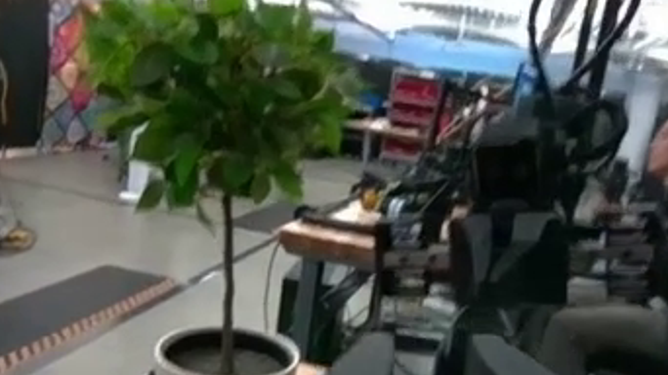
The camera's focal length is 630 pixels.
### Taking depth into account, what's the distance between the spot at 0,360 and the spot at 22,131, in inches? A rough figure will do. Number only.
114

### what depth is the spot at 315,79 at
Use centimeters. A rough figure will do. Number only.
50

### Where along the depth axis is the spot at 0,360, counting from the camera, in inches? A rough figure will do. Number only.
105

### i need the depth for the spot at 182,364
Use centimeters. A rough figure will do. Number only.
61

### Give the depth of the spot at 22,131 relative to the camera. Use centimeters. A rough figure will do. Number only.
514

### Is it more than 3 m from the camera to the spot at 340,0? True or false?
true

